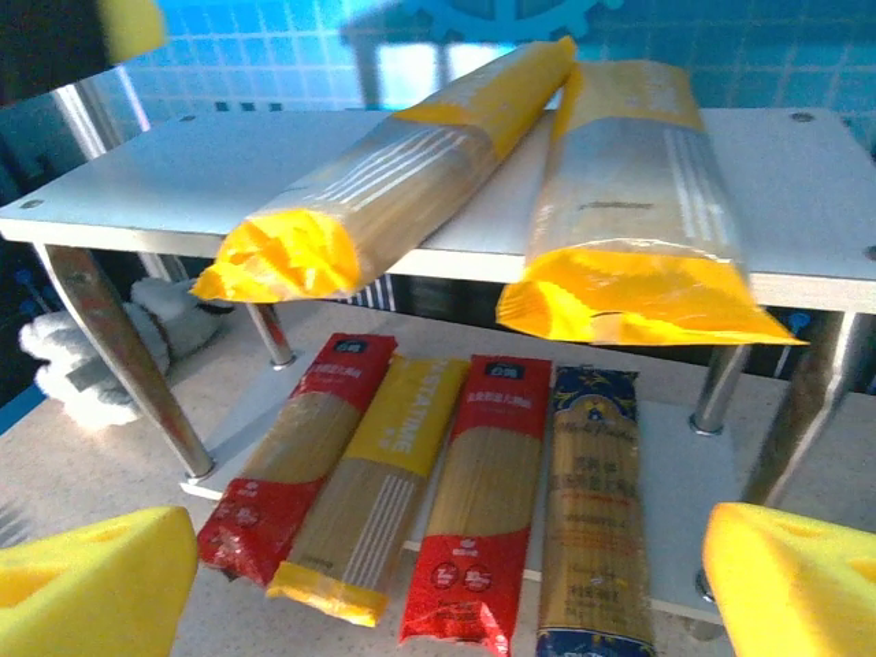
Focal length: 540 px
How far must you still advance to be level with the yellow pack @ (336, 571)? Reply in plain English.
Estimated 214 mm.
what correction lines the end effector up with the red pack @ (463, 596)? horizontal and vertical
Reply in plain English.
About 14 mm to the right and 258 mm down.
Could you tell me the side and height adjustment to line the gripper up with the yellow pack @ (336, 571)? Reply in plain English.
Go 81 mm to the left and 267 mm down.
Forward gap along the gripper's pointing direction between gripper tips and the red pack @ (463, 596)? Reply in plain English.
Around 186 mm forward.
